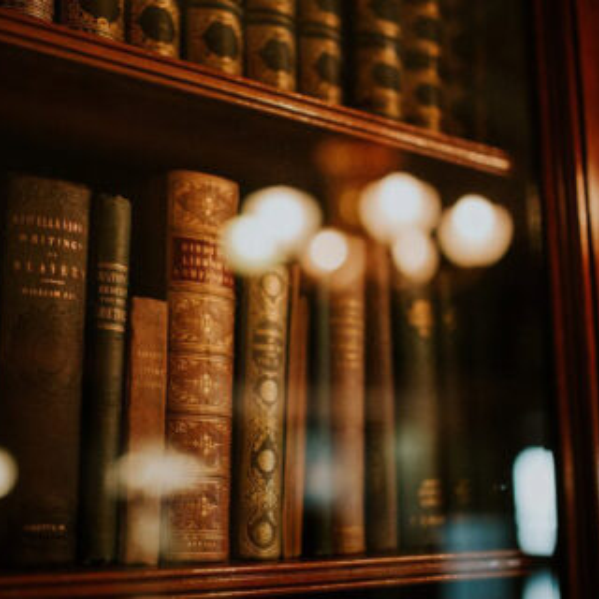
In the actual world, the book cover @ <40, 369> is how far from the leather-bound book @ <195, 350>? Give it in cm. Roughly is fine.
Answer: approximately 10 cm
depth of the leather-bound book @ <195, 350>
Give it in cm. Roughly is fine.
Answer: approximately 79 cm
Tell me the distance from the viewpoint to the book cover @ <40, 369>. Give it in cm. Roughly is fine.
Answer: approximately 73 cm
Distance of the surface at <317, 382> from the lens? Give it in cm. Roughly is fine.
Answer: approximately 85 cm
depth of the surface at <352, 193>
Give it in cm. Roughly is fine.
Answer: approximately 87 cm
How far from the camera would you say the surface at <214, 133> is? Give it in cm. Roughly is fine.
Answer: approximately 81 cm
Work out how far the surface at <51, 382> is from the camera's viewpoint. Give it in cm. Roughly is fine.
Answer: approximately 74 cm
